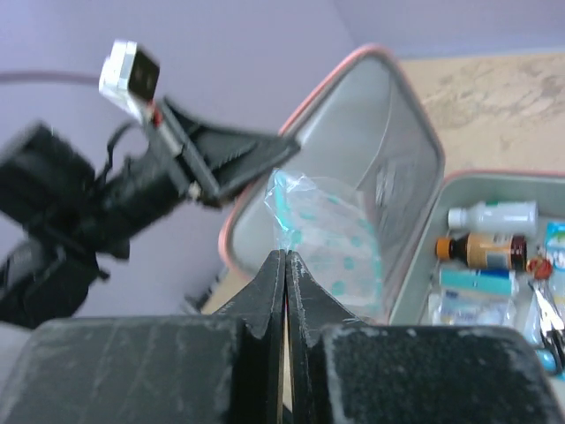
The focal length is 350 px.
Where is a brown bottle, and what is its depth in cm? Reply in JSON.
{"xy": [479, 251], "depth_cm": 42.2}
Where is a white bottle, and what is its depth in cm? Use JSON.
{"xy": [487, 216], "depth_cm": 43.8}
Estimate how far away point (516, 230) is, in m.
0.42
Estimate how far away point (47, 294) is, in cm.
28.1
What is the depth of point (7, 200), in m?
0.25
